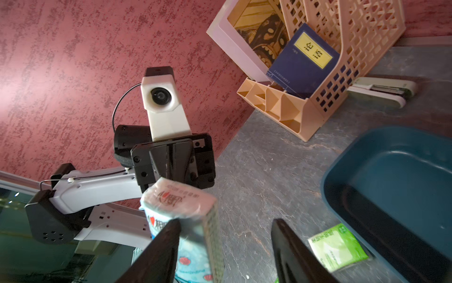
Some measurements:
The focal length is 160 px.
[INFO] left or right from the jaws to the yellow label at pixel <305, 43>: right
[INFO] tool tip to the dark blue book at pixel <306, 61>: 17 inches
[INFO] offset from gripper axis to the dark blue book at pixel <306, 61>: 8 inches right, 3 inches up
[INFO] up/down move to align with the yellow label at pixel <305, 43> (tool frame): 4 inches up
